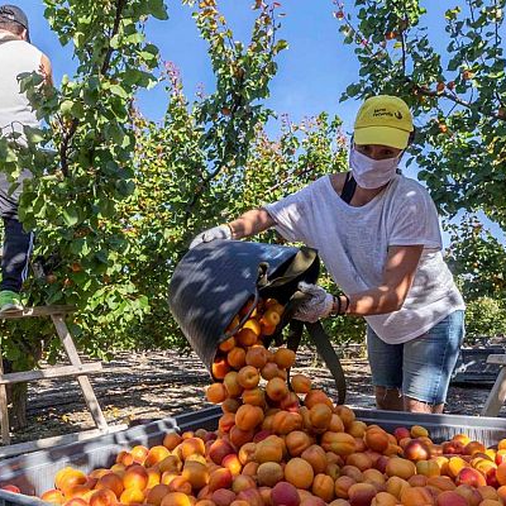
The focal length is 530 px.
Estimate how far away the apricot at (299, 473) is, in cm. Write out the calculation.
Opposite edges: (299, 457), (299, 488)
Actual span ≈ 7.7 cm
Span in the image = 488 - 457 = 31 px
Distance = focal length · actual span / span in the image = 530 · 7.7 / 31 = 131.6 cm
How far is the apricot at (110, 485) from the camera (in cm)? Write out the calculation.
Opposite edges: (99, 479), (123, 491)
Actual span ≈ 6.6 cm
Span in the image = √((123 - 99)² + (491 - 479)²) = 27 px
Distance = focal length · actual span / span in the image = 530 · 6.6 / 27 = 129.6 cm
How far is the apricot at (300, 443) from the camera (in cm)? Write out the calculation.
Opposite edges: (288, 453), (309, 435)
Actual span ≈ 7.4 cm
Span in the image = √((309 - 288)² + (453 - 435)²) = 28 px
Distance = focal length · actual span / span in the image = 530 · 7.4 / 28 = 140.1 cm
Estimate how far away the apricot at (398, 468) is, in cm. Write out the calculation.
Opposite edges: (385, 468), (415, 468)
Actual span ≈ 8.1 cm
Span in the image = 415 - 385 = 30 px
Distance = focal length · actual span / span in the image = 530 · 8.1 / 30 = 143.1 cm
